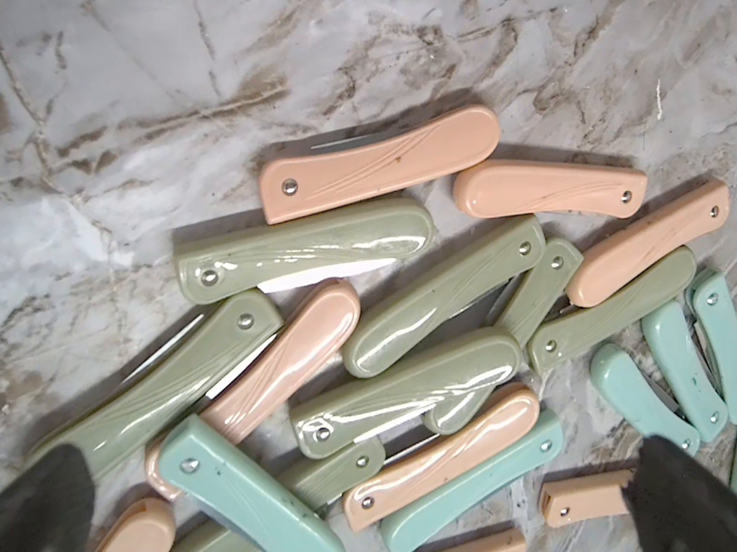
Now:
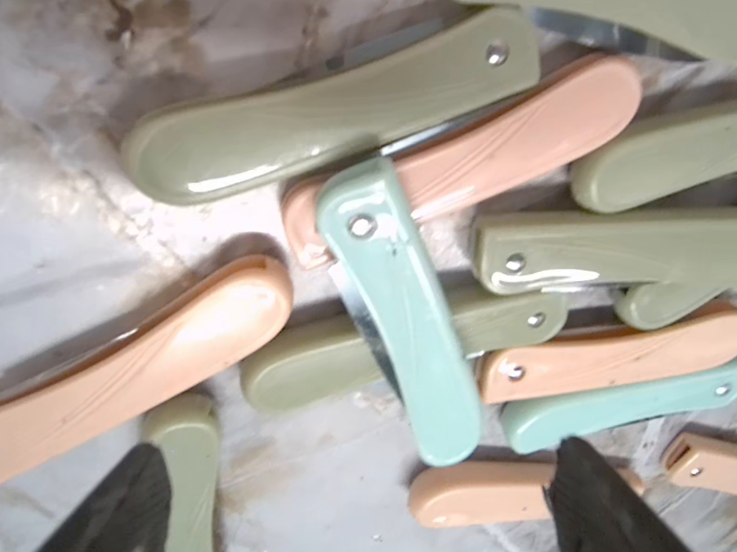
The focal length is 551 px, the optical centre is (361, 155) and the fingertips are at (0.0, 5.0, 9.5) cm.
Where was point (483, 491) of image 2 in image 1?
out of view
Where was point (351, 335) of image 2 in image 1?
[222, 530]
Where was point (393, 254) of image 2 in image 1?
[218, 474]
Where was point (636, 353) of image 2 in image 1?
[454, 451]
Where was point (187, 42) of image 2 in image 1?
[45, 394]
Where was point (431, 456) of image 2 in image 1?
out of view
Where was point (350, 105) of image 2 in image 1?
[165, 390]
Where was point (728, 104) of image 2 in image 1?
[436, 268]
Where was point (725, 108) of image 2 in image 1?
[432, 273]
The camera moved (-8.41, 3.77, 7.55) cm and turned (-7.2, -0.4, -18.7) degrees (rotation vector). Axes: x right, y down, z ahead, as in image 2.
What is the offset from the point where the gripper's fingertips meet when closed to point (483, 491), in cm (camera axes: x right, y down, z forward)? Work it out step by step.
In image 1: out of view, so can't triangulate
Depth ≈ 19.1 cm
Right of the camera ≈ 4.2 cm
Down from the camera ≈ 10.9 cm
Offset = (right, down, depth) - fingertips = (4.2, 10.9, 19.1) - (0.0, 5.0, 9.5) = (4.2, 5.9, 9.6) cm
Would the fingertips close on that exact spot? no
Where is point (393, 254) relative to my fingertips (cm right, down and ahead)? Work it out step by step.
In image 1: (218, 474)
Lens distortion: small
Corrected for the turn = (218, 474) rotated by (7.2, 0.4, 18.7) degrees = (151, 331)
Shift in x = 151 - 393 = -242 px
Pixels from centre = 151 - 361 = -210 px
Depth = (focal length × move right - pixels from centre × move ahead) / shift = (551 × (-8.41) - (-210) × 7.55) / (-242) = (-4633.91 - (-1585.5)) / (-242) = -3048.41 / (-242) = 12.6 cm
Right of the camera ≈ 0.7 cm
Down from the camera ≈ 2.1 cm
Offset = (right, down, depth) - fingertips = (0.7, 2.1, 12.6) - (0.0, 5.0, 9.5) = (0.7, -2.9, 3.1) cm
Would the fingertips close on that exact spot? no
